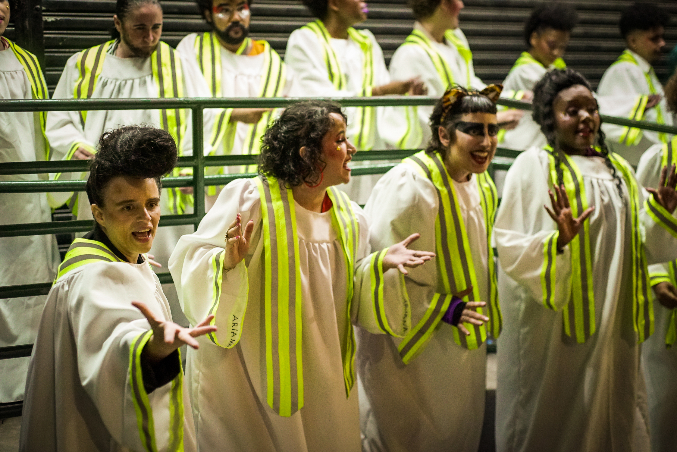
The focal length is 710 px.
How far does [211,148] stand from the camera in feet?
12.6

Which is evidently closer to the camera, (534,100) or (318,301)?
(318,301)

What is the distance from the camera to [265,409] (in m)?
2.62

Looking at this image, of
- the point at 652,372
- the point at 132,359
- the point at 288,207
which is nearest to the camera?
the point at 132,359

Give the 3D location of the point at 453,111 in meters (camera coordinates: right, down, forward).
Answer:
(0.51, -0.51, 3.12)

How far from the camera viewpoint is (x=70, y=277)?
206 cm

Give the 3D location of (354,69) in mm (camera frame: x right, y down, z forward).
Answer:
(106, -1042, 4695)

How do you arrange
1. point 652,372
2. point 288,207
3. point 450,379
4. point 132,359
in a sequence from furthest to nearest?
point 652,372, point 450,379, point 288,207, point 132,359

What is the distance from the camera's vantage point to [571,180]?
3293mm

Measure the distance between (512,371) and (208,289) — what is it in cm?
170

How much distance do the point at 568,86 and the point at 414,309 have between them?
4.43 ft

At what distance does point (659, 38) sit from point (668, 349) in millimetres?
3506

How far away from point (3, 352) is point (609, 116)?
3.33 meters

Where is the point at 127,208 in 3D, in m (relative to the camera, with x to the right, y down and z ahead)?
(-0.63, -0.05, 2.12)

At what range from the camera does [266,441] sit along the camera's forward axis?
104 inches

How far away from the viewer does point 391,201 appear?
3.01 m

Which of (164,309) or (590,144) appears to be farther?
(590,144)

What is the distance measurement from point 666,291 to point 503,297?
2.98 ft

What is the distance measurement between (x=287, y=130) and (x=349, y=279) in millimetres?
620

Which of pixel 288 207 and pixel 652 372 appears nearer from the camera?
pixel 288 207

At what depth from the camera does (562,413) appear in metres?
3.37

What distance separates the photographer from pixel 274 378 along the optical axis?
2.56 m

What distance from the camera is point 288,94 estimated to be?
4391 millimetres
